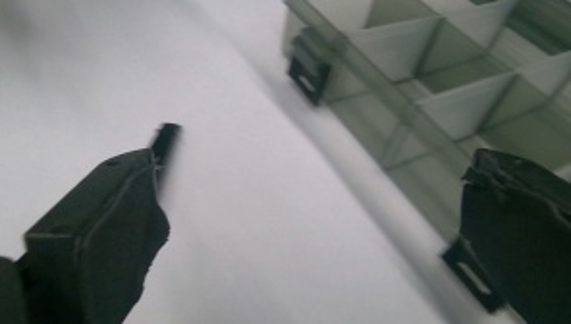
The scene depth at point column 172, row 6 is 10.2 inches.
The camera sees point column 406, row 290 at a depth of 6.3 inches.
Of point column 105, row 174 and point column 76, row 124, the more distant from the viewpoint is point column 76, row 124.
The estimated depth of point column 197, row 224 from the camera is 6.4 inches.
